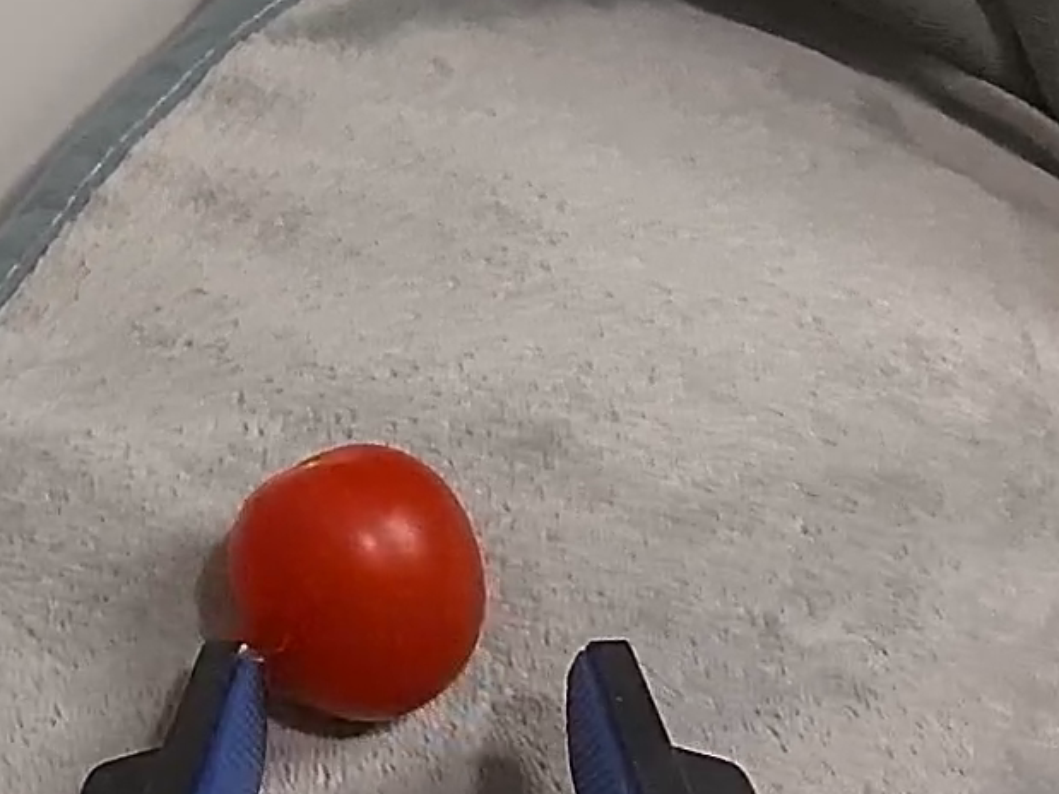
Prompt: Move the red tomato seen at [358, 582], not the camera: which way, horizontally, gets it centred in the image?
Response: Right.

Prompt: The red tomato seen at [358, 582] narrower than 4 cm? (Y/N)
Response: Y.

